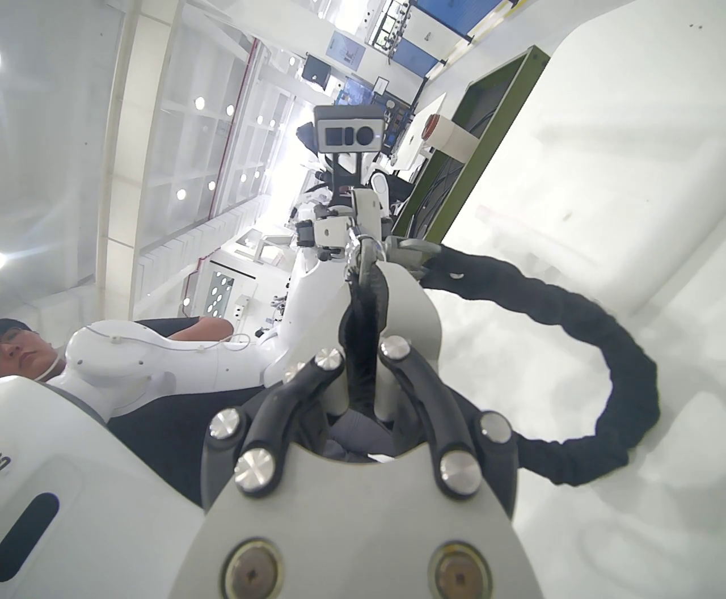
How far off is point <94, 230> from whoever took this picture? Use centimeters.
446

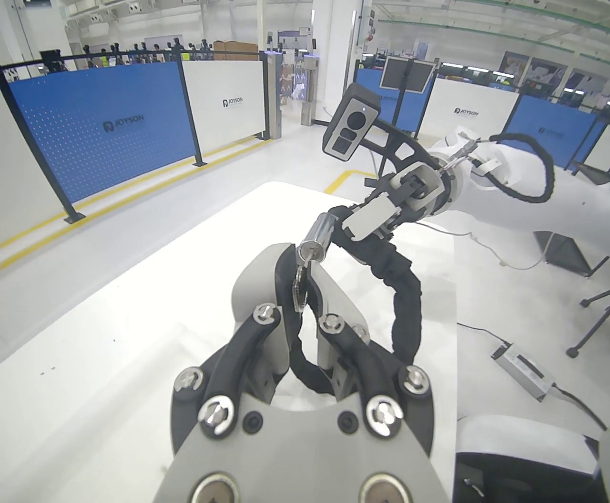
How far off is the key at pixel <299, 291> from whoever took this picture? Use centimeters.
12

